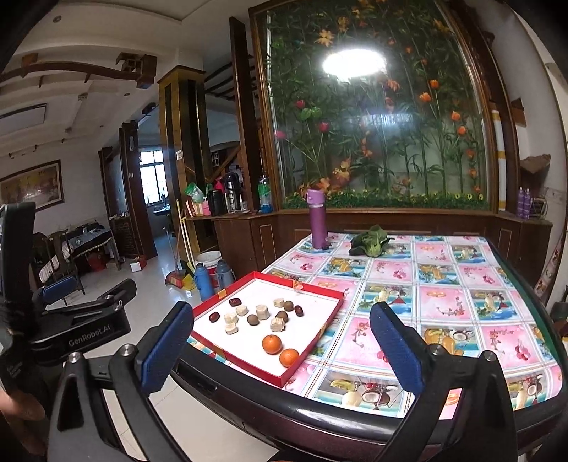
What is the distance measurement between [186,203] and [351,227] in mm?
1611

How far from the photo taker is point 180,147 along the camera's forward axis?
1961mm

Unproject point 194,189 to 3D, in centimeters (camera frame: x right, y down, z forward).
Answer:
(-85.4, -50.3, 200.0)

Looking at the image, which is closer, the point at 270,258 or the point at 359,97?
the point at 359,97

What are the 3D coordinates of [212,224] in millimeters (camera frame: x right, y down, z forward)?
(-776, -179, 2380)

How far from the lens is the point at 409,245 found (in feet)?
2.274

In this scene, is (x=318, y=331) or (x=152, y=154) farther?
(x=152, y=154)

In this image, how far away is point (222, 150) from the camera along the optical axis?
564.6 centimetres

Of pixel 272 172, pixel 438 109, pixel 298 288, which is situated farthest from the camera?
pixel 272 172

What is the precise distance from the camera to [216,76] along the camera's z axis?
8.929 ft

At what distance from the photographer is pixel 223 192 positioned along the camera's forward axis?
2.054 metres

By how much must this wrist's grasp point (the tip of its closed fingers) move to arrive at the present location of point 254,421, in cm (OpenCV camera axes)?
(-3.8, 21.1, 9.2)

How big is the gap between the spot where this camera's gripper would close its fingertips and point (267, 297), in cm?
39.7

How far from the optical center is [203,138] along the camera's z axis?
7.143 ft

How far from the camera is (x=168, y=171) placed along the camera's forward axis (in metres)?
2.153

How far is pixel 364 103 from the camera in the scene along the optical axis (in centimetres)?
127.3

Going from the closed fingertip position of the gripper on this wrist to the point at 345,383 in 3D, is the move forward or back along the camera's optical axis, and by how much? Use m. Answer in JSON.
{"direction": "forward", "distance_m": 0.127}

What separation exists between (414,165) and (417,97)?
529 millimetres

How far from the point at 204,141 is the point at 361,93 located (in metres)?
1.734

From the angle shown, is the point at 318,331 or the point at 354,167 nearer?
the point at 318,331

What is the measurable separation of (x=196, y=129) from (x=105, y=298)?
2496mm

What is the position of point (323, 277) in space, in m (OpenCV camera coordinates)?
(0.118, 0.103, 0.594)

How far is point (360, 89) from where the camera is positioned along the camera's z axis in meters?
1.244

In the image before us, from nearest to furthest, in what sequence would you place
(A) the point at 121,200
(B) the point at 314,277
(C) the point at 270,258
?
(B) the point at 314,277, (C) the point at 270,258, (A) the point at 121,200

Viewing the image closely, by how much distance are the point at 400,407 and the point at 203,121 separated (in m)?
2.736

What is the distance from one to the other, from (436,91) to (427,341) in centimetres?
165.6

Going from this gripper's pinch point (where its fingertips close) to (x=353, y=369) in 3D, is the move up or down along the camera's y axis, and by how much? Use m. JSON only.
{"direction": "down", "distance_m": 0.162}
